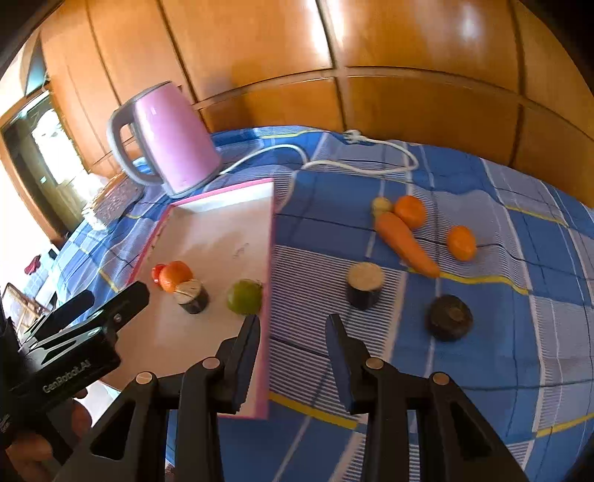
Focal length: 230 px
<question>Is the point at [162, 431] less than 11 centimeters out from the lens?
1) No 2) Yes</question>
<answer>2)</answer>
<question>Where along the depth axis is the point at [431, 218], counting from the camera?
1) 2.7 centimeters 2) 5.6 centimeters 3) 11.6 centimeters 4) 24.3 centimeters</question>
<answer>4)</answer>
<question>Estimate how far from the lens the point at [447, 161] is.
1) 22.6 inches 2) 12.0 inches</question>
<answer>2)</answer>
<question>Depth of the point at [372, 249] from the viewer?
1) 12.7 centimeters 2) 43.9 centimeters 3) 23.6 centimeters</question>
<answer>3)</answer>
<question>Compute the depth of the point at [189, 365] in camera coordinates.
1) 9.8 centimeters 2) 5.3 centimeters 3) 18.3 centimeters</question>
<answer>3)</answer>
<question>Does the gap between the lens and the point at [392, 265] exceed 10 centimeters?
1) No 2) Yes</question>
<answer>2)</answer>
